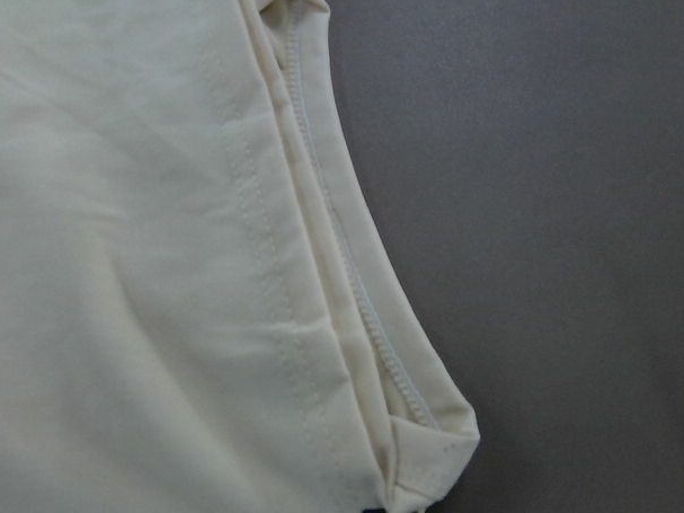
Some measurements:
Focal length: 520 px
**From the camera, how far is the spot at [517, 219] in centimetres? Leave out the unit.**
17.9

**From the camera, how far is the spot at [233, 157] in centimetres? Leave out the unit.**
18.8

**From the camera, how far is the spot at [530, 14] in centimetres? Leave out the unit.**
19.8

**From the camera, how far is the spot at [489, 291] in centimetres? Leave out the unit.**
17.4

**From the camera, how far is the spot at [407, 410] in centimetres? Leave out the unit.**
16.4

**From the camera, how far is the spot at [606, 360] in centimetres? Leave out the unit.**
16.6

**Tell me how far into the scene the spot at [308, 64] sits, measured from the camera. Report lengths in centimetres. Leave out the unit.**
19.7

